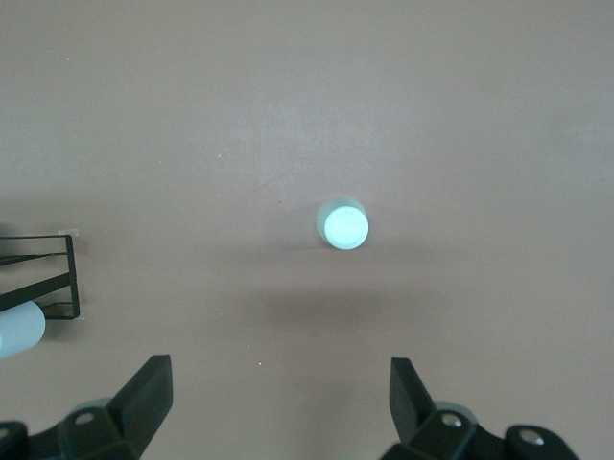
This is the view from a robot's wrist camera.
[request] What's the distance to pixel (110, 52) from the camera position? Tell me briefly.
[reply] From where the picture was taken, pixel (110, 52) is about 52.8 centimeters away.
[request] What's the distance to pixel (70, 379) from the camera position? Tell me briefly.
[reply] From where the picture was taken, pixel (70, 379) is about 58.9 centimeters away.
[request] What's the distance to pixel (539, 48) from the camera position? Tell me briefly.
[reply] From where the picture was taken, pixel (539, 48) is about 52.1 centimeters away.
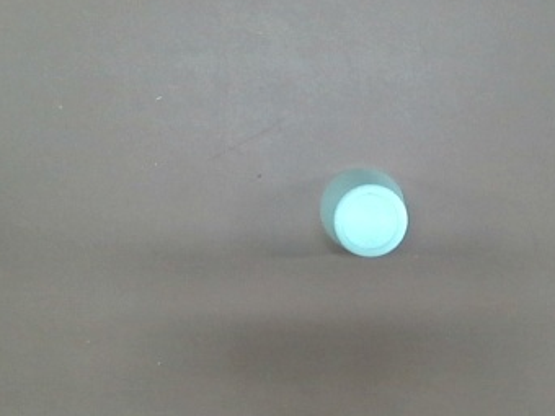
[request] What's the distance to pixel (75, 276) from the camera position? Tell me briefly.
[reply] From where the picture was taken, pixel (75, 276) is about 58.0 centimeters away.
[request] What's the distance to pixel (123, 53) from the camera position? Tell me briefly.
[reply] From where the picture was taken, pixel (123, 53) is about 55.8 centimeters away.
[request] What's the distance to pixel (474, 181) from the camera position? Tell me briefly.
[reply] From where the picture was taken, pixel (474, 181) is about 55.2 centimeters away.
